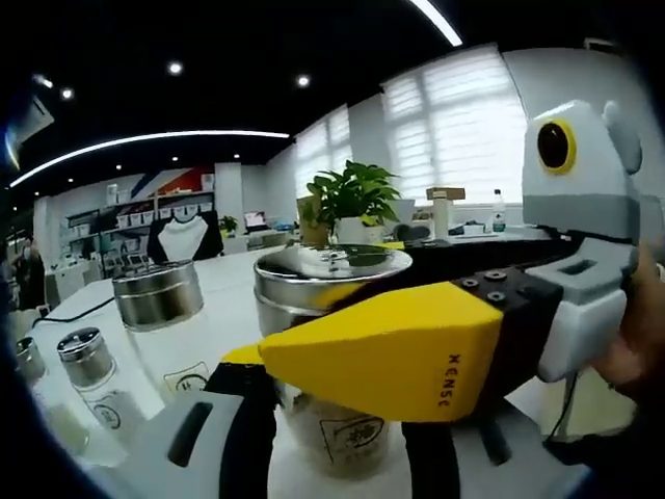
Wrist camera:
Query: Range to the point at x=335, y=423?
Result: Estimated at 2.8 inches.
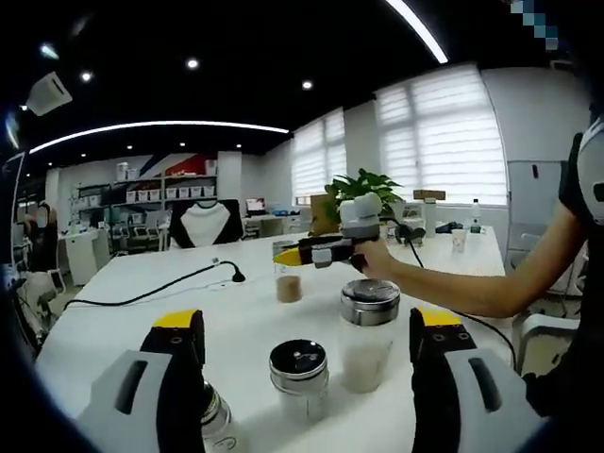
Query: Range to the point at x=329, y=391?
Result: Estimated at 6.3 inches.
